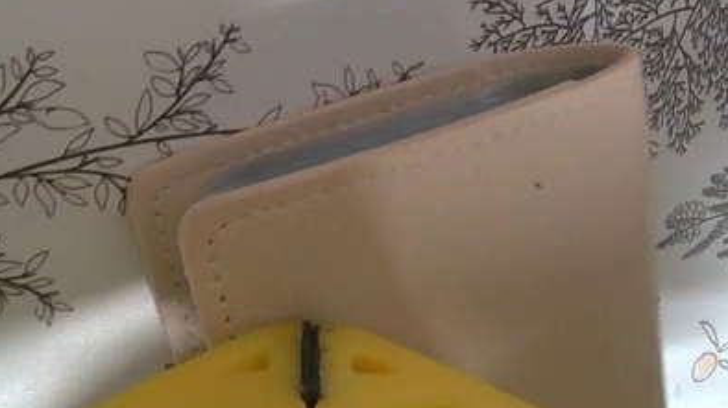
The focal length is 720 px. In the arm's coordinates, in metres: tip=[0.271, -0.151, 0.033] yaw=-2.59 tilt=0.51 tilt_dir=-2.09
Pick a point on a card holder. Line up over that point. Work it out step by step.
Card holder: at (455, 213)
Where the gripper would land: (243, 288)
Error right in the picture ≈ 0.020 m
Error up in the picture ≈ 0.018 m
Picture right, in the arm's axes = (cos(yaw), sin(yaw)) = (cos(-2.59), sin(-2.59)) = (-0.852, -0.524)
Picture up, in the arm's axes = (-sin(yaw), cos(yaw)) = (0.524, -0.852)
Move = error right · picture right + error up · picture up = 0.020 · (-0.852, -0.524) + 0.018 · (0.524, -0.852) = (-0.008, -0.026) m
Goal = tip + move = (0.271, -0.151) + (-0.008, -0.026) = (0.263, -0.177) m
Distance to move = √((-0.008)² + (-0.026)²) = 0.027 m
Lined up before the move (within 0.02 m)? 0.027 ≥ 0.02, so no
